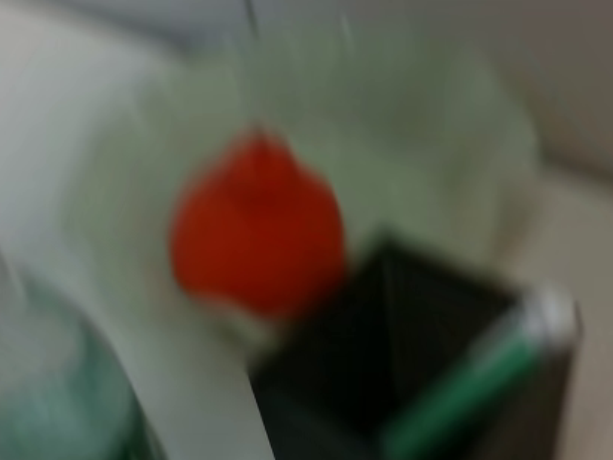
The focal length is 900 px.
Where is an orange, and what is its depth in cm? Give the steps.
Location: (258, 234)
Edge pixels: (197, 298), (319, 176)
Size in pixels = √((319 - 197)² + (298 - 176)²) = 173 px
Real size ≈ 7.5 cm
Depth = focal length · real size / size in pixels = 900 · 7.5 / 173 = 39.0 cm
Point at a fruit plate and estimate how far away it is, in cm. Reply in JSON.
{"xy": [460, 124], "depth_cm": 42.0}
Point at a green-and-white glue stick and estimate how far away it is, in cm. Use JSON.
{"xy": [476, 383], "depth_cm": 27.1}
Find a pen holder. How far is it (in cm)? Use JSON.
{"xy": [429, 450], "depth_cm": 28.8}
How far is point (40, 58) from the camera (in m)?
0.60
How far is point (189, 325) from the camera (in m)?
0.41
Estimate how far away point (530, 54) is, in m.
0.43
